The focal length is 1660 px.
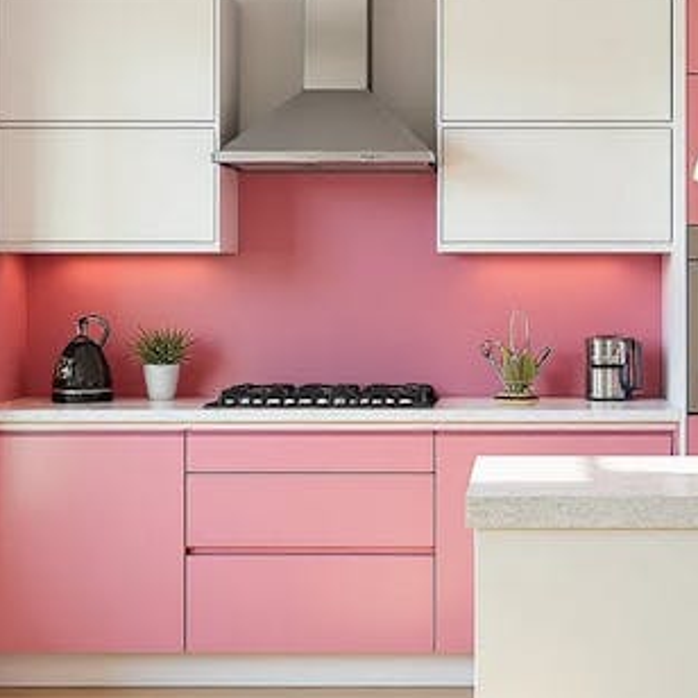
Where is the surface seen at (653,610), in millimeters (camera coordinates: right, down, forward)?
(658, 565, 3550)

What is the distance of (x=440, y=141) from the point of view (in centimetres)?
559

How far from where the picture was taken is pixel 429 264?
6061 mm

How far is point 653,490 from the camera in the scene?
11.9ft

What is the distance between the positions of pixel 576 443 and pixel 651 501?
188cm

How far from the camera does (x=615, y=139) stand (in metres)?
5.47

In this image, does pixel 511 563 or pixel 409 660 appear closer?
pixel 511 563

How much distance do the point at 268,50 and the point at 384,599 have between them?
6.64 ft

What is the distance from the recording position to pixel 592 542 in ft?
11.7

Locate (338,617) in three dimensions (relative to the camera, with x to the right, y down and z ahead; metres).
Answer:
(-0.03, 0.89, 5.55)

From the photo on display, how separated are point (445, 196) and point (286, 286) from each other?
2.68ft

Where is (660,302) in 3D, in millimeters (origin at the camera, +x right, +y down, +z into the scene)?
(1125, -167, 5906)

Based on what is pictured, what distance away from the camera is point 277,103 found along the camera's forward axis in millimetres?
6062

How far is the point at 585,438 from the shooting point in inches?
212

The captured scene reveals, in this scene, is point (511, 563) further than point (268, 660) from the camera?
No

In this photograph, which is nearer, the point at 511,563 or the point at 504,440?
the point at 511,563

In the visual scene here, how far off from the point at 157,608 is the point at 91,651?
0.26 meters

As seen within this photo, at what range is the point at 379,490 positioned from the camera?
18.1ft

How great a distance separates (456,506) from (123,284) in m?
1.54

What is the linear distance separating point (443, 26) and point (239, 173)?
3.12 ft

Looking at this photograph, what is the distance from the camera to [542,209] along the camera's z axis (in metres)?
5.53
